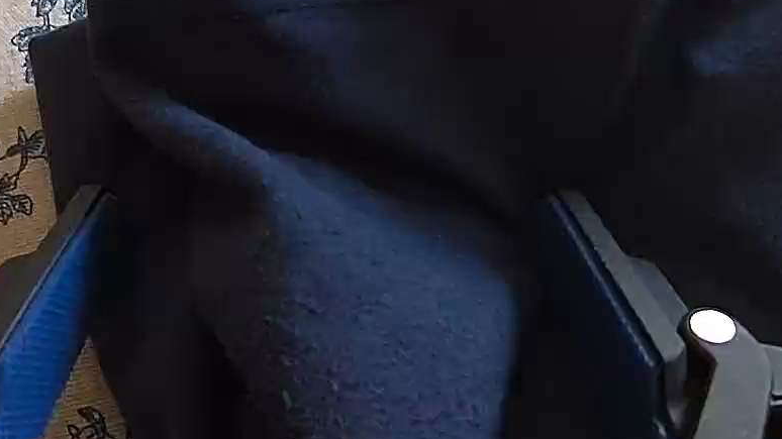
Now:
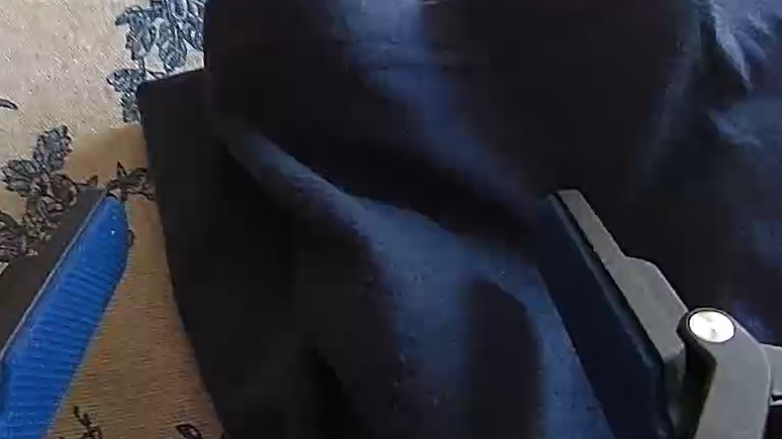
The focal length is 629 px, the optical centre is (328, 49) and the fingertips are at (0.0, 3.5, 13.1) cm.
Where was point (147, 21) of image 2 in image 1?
out of view
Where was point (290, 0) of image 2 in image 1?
out of view
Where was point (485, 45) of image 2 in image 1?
out of view
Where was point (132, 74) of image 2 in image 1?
[36, 31]
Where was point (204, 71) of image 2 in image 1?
[87, 19]
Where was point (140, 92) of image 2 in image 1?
[31, 48]
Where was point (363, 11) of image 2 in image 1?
out of view
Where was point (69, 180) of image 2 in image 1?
out of view
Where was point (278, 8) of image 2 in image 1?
out of view
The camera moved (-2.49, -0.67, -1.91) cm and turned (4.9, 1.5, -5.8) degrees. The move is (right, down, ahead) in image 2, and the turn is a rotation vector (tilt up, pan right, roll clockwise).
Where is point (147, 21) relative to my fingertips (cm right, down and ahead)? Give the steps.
Match in image 1: out of view, so can't triangulate
Depth by eye ≈ 18.0 cm
Right of the camera ≈ -5.4 cm
Down from the camera ≈ -0.8 cm
From the fingertips = (right, down, depth) - fingertips = (-5.4, -0.8, 18.0) - (0.0, 3.5, 13.1) = (-5.4, -4.3, 4.9) cm
If I closed now, would that point be between the fingertips? no
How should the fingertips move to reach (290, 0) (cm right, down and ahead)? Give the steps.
Match in image 1: out of view, so can't triangulate
Depth by eye ≈ 13.7 cm
Right of the camera = (x - centre x) × depth / focal length = (290 - 328) × 13.7 / 629 = -0.8 cm
Down from the camera = (y - centre y) × depth / focal length = (0 - 49) × 13.7 / 629 = -1.1 cm
From the fingertips = (right, down, depth) - fingertips = (-0.8, -1.1, 13.7) - (0.0, 3.5, 13.1) = (-0.8, -4.6, 0.6) cm
If I closed now, would that point be between the fingertips? no
